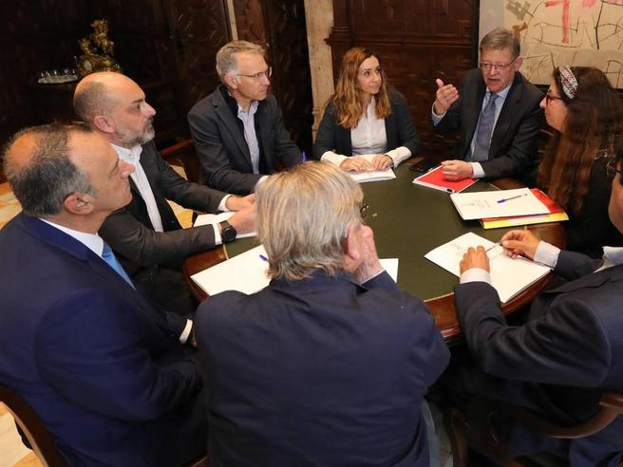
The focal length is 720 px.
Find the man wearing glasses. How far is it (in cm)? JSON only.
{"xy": [492, 115], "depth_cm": 294.3}
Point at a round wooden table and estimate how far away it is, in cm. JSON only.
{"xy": [409, 241], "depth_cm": 209.4}
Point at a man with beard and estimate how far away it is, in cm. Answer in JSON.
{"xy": [151, 188], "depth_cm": 242.0}
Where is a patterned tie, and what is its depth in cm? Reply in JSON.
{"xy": [484, 131], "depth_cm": 297.8}
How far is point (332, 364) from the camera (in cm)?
138.4
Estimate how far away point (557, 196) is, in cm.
225.3
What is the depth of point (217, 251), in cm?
212.7
